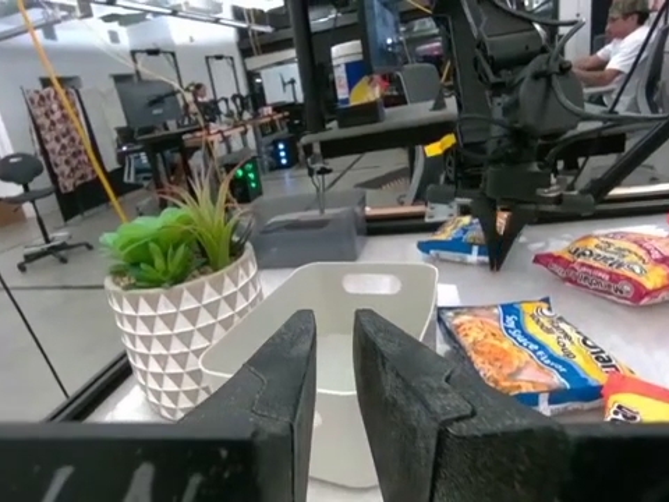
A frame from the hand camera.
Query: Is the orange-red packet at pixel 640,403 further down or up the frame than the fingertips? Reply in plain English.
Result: In the frame, the orange-red packet at pixel 640,403 appears further down.
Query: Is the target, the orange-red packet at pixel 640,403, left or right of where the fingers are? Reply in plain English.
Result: To bring the tool in line with the orange-red packet at pixel 640,403, nudge it right.
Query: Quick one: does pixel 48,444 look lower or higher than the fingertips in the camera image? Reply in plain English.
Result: Pixel 48,444 is lower in the camera image.
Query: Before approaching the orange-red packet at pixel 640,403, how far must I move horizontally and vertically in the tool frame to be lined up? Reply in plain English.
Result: The sideways and vertical offset from the gripper's axis to the orange-red packet at pixel 640,403 is 20.5 cm right and 12.9 cm down.
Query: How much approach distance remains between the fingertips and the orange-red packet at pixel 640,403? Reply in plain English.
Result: Projected onto the approach axis, the distance from the fingertips to the orange-red packet at pixel 640,403 comes to 13.7 cm.
